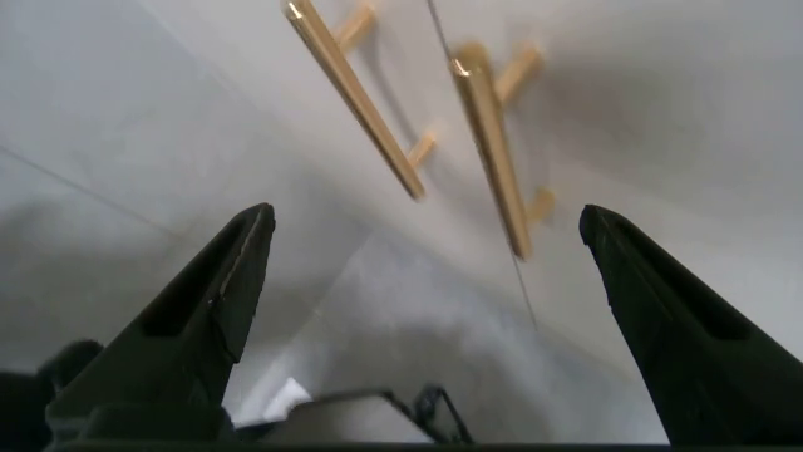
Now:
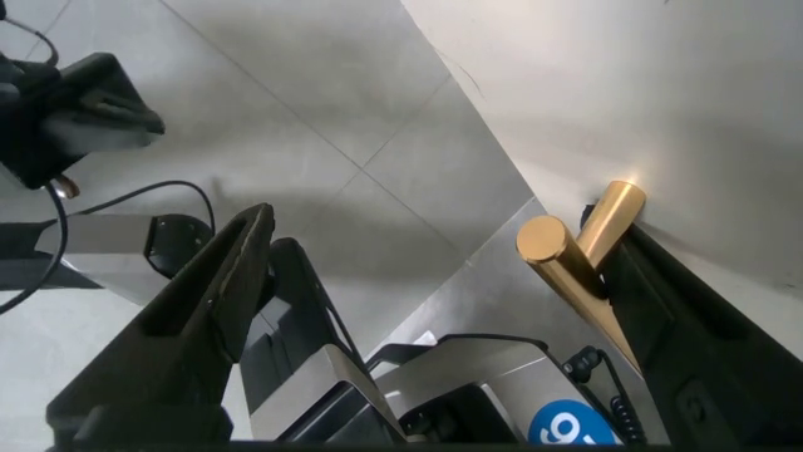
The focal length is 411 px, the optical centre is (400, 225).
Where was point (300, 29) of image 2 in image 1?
[78, 98]
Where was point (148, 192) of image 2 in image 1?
out of view
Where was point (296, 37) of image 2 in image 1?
[74, 106]
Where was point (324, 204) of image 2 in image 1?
[140, 282]
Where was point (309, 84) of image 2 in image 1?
[100, 156]
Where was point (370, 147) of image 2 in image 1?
[189, 214]
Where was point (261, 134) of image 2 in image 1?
[39, 218]
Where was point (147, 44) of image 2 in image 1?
out of view
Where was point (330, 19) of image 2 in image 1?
[117, 86]
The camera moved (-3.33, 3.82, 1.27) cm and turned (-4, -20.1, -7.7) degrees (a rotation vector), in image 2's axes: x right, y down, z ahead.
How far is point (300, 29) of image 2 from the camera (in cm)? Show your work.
Same point in image 1: (78, 98)
Lens distortion: small
Corrected for the turn = (78, 98) rotated by (4, 20.1, 7.7) degrees = (279, 63)
Disparity in y = 63 - 29 = 34 px
Pixels from centre = 63 - 225 = -162 px
Depth = (focal length * move down - pixels from centre * move ahead) / disparity = (411 * 3.82 - (-162) * 1.27) / 34 = (1570.02 - (-205.74)) / 34 = 1775.76 / 34 = 52.2 cm
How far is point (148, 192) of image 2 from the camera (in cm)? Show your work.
Same point in image 1: out of view, so can't triangulate
Estimated depth ≈ 60.4 cm
